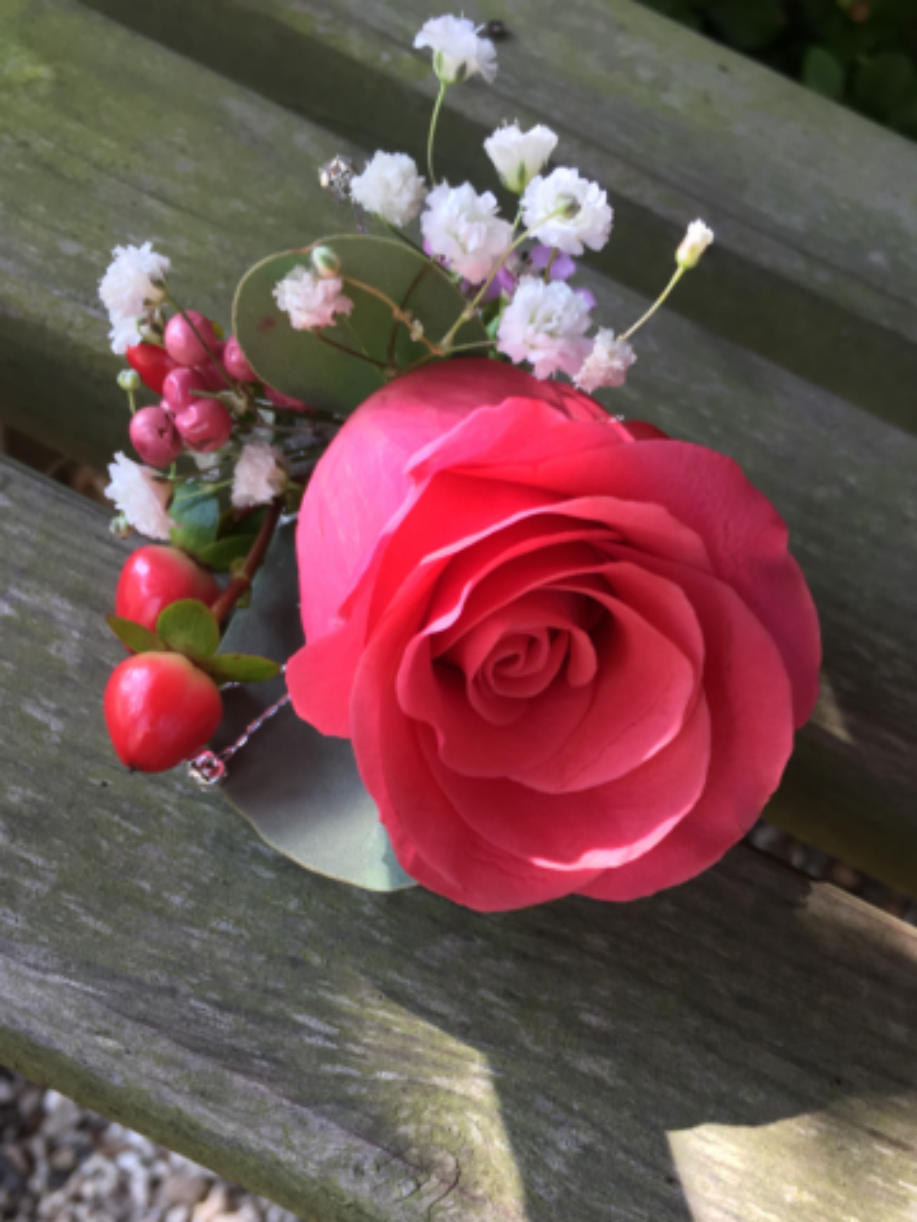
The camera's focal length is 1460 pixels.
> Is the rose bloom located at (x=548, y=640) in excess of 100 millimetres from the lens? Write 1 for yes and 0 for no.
1
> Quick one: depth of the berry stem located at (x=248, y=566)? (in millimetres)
181
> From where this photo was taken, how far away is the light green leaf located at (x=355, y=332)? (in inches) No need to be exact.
7
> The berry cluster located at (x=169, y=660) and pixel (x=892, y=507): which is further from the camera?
pixel (x=892, y=507)
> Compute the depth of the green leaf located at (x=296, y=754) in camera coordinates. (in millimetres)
189
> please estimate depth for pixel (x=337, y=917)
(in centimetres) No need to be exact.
19
